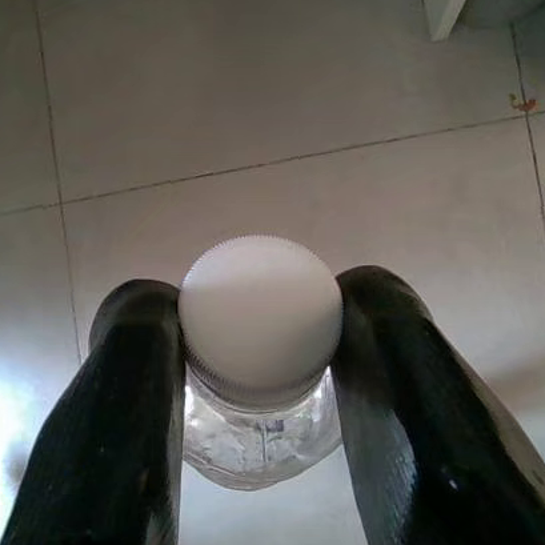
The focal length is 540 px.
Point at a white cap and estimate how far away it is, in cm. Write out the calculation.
Position in the image: (259, 304)
Edges: (260, 236), (260, 409)
Span in the image = 409 - 236 = 173 px
Physical span ≈ 2.9 cm
Depth = focal length * physical span / span in the image = 540 * 2.9 / 173 = 9.1 cm
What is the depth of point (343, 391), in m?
0.09
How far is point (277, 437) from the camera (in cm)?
11.2
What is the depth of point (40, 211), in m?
0.75
